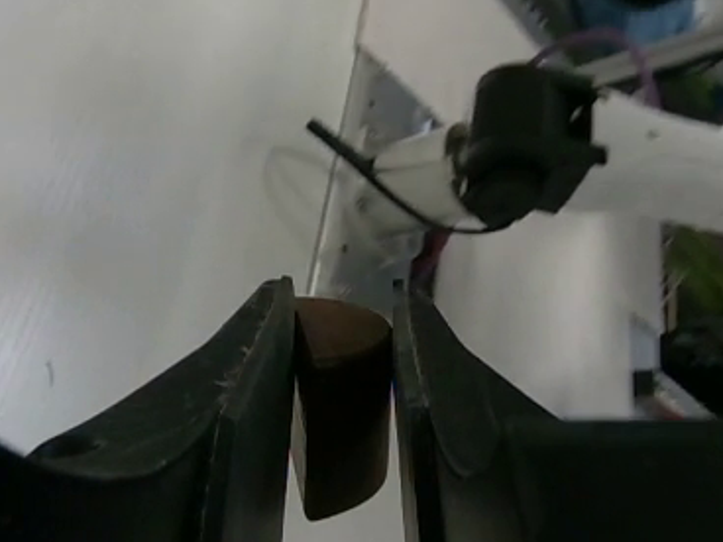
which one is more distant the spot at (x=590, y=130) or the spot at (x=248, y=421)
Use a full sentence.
Ranking the spot at (x=590, y=130) and the spot at (x=248, y=421) by depth, the farther comes out as the spot at (x=590, y=130).

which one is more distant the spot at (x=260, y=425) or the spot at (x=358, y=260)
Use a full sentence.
Ranking the spot at (x=260, y=425) and the spot at (x=358, y=260) by depth, the farther comes out as the spot at (x=358, y=260).

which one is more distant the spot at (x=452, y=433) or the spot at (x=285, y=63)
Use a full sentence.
Ranking the spot at (x=452, y=433) and the spot at (x=285, y=63) by depth, the farther comes out as the spot at (x=285, y=63).

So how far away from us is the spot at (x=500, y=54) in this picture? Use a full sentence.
The z-distance from the camera to the spot at (x=500, y=54) is 74.8 centimetres.

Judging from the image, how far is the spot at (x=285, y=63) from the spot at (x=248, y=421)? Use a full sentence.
Going straight from the spot at (x=285, y=63) to the spot at (x=248, y=421) covers 44.5 centimetres.

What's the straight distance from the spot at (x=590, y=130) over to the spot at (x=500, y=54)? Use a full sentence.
The spot at (x=500, y=54) lies at a distance from the spot at (x=590, y=130) of about 34.5 centimetres.

